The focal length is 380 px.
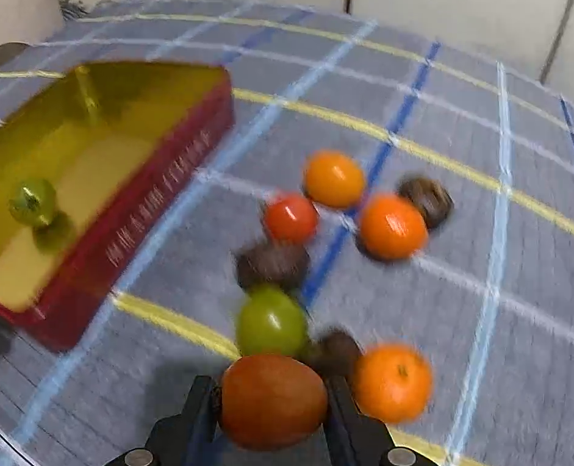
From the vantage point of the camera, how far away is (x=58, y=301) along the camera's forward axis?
0.509 ft

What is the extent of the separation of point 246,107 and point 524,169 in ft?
0.85

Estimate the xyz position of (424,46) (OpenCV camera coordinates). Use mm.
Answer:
(197, -274, 468)

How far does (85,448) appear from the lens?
14.1cm

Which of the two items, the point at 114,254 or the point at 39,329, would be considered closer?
the point at 39,329

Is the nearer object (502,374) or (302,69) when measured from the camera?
(502,374)

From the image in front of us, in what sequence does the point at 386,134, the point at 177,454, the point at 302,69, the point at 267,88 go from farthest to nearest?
the point at 302,69 → the point at 267,88 → the point at 386,134 → the point at 177,454

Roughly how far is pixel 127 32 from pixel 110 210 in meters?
0.47

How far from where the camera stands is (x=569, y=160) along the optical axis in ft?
1.05

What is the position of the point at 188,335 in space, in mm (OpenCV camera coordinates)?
(-51, 52, 183)

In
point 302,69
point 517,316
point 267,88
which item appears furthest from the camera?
point 302,69

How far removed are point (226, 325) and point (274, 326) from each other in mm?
42

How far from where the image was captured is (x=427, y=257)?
223mm

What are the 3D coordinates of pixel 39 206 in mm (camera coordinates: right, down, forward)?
(-166, -24, 214)

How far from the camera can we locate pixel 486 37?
699mm

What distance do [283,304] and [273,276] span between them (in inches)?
0.93

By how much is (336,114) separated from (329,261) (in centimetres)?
16.2

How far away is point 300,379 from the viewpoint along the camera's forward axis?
99mm

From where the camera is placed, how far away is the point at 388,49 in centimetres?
44.1

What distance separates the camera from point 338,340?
0.16 meters

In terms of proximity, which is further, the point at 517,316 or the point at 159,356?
the point at 517,316

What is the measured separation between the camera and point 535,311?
0.20 metres

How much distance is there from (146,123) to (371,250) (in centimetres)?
22.5
